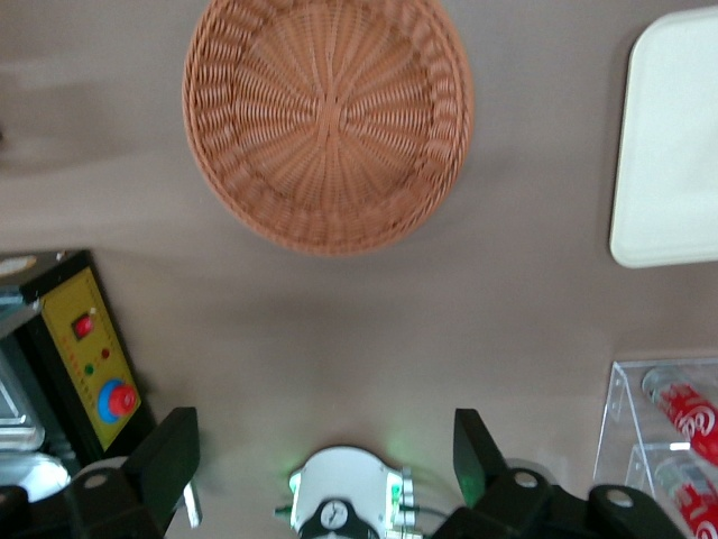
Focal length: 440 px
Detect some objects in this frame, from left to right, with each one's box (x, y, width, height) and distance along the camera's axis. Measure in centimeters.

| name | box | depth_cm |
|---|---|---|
| black and yellow machine | [0, 250, 156, 226] | 53.0 |
| round wicker basket | [183, 0, 290, 255] | 48.1 |
| white plastic tray | [610, 7, 108, 260] | 50.3 |
| red soda can | [642, 367, 76, 99] | 52.5 |
| red soda can | [655, 456, 63, 83] | 53.3 |

